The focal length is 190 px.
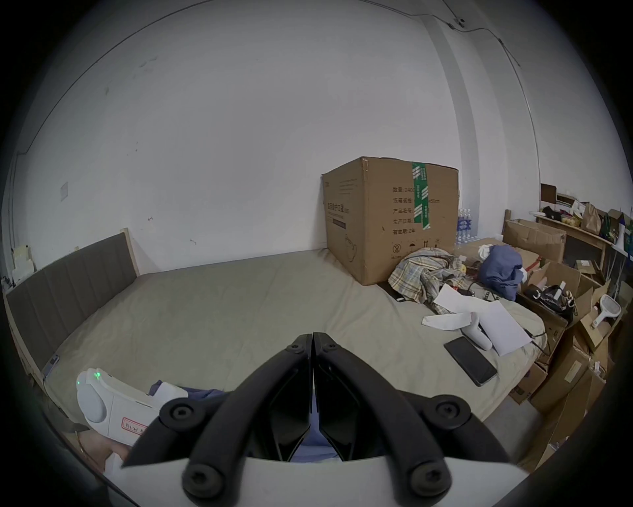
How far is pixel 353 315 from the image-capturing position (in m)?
0.553

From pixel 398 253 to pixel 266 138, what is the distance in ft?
3.332

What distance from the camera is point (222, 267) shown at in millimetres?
1057

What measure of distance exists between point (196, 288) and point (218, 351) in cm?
49.9

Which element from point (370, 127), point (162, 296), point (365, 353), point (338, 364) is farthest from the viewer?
point (370, 127)

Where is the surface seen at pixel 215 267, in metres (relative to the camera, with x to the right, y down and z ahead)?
(-0.636, 0.083, 1.068)

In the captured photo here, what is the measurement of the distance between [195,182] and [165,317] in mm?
866

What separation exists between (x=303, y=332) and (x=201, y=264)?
40.53 inches

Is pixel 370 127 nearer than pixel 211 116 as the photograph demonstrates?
No

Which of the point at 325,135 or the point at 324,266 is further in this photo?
the point at 325,135

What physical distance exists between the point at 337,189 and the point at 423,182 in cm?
42.8

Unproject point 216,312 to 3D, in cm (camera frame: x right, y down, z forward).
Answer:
(-36.4, 21.2, 60.2)

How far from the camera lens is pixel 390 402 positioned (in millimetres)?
46

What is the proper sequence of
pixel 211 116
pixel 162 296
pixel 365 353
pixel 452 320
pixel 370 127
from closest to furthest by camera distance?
1. pixel 365 353
2. pixel 452 320
3. pixel 162 296
4. pixel 211 116
5. pixel 370 127

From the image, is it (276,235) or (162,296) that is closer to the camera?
(162,296)

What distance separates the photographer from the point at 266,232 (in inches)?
47.09

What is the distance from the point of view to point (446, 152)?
1272 millimetres

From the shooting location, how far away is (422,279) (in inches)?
22.96

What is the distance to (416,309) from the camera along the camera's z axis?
0.538m

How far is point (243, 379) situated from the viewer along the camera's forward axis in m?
0.338

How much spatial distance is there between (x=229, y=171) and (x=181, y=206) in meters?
0.413

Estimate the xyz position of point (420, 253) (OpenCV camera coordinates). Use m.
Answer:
(0.417, -0.001, 0.682)

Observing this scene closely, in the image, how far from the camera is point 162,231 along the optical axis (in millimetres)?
1029
